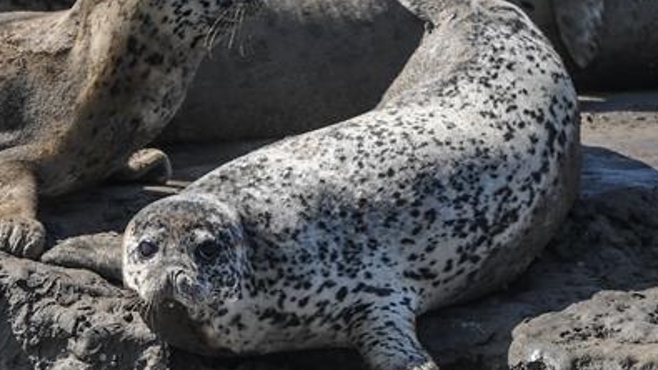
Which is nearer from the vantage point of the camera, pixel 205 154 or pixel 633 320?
pixel 633 320

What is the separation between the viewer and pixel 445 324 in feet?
43.3

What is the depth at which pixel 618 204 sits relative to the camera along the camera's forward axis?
14.4 m

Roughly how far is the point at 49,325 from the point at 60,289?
0.55ft

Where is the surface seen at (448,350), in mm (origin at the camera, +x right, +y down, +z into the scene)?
(300, 414, 12953)

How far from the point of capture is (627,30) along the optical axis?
61.1 feet

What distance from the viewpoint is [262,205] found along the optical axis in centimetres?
1291

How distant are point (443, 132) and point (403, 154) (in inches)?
11.6

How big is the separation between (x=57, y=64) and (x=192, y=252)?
1.97m

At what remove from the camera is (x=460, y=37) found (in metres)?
14.8

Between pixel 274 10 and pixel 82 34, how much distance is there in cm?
221

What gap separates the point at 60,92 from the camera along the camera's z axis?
14099 mm

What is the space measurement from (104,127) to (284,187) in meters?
1.11

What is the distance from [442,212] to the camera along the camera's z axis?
1328cm

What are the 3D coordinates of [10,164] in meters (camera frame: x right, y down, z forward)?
(-0.86, -0.06, 13.93)

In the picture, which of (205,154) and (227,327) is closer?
(227,327)

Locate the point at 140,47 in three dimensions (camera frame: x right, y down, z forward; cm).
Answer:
(-51, -37, 1404)

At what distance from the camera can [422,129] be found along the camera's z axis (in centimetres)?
1367

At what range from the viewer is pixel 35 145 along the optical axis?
14.0 metres

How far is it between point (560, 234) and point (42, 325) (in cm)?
183

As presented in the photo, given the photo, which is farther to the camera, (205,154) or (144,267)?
(205,154)
